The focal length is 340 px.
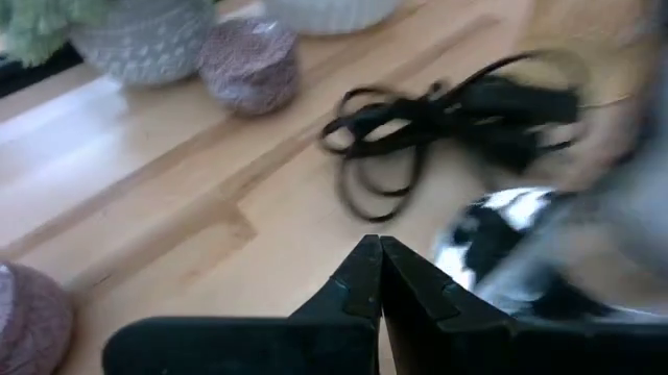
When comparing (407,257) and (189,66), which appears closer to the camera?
(407,257)

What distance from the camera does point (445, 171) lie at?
0.190 metres

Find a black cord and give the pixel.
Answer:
[438,116]

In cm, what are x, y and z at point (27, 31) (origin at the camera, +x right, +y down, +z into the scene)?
(-15.0, -7.8, 16.3)

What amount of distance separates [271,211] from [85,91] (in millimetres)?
184

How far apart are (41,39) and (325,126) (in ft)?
0.495

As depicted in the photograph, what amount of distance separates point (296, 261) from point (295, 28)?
0.186 metres

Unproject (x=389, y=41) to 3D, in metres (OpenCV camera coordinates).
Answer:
(0.041, -0.116, 0.259)

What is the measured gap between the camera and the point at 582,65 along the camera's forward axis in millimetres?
196

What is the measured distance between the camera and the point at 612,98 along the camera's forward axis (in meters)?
0.211

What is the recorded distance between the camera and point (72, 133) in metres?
0.222

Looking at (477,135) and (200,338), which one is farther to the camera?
(477,135)

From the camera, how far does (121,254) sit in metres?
0.172

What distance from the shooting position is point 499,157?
185mm

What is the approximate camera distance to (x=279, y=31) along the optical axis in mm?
207

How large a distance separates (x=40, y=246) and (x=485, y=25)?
12.98 inches

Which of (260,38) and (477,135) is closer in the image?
(477,135)

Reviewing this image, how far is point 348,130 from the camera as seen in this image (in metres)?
0.194
